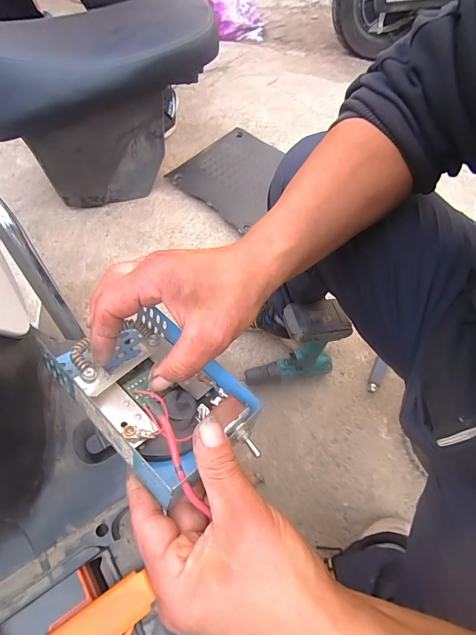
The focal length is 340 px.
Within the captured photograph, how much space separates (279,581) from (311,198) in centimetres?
24.7

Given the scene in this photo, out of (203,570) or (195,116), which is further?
(195,116)

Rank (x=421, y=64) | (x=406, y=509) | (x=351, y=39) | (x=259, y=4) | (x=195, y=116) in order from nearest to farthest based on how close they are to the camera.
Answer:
(x=421, y=64) < (x=406, y=509) < (x=195, y=116) < (x=351, y=39) < (x=259, y=4)

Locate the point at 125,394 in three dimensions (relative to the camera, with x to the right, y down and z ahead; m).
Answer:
(-0.085, 0.059, 0.260)

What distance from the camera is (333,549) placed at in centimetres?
56.9

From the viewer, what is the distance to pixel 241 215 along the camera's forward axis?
91.5cm

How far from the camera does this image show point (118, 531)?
322 mm

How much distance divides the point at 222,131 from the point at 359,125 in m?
0.923

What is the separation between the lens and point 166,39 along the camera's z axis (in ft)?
2.181

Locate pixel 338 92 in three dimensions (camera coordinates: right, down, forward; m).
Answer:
(0.337, -0.752, 1.143)

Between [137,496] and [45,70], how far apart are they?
0.820 metres

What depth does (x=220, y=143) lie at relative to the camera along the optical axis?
1.004 metres

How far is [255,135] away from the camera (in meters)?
1.062

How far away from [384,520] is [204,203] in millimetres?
819

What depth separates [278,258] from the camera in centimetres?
25.3

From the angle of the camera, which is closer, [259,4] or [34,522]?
[34,522]

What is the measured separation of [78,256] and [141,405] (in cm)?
74.6

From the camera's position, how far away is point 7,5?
1002 mm

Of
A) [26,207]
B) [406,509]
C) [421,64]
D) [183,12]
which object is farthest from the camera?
[26,207]

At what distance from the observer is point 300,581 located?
0.581 feet

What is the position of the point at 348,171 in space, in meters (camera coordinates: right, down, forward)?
(0.089, -0.117, 0.275)

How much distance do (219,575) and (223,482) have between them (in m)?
0.044

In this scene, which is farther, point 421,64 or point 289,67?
point 289,67
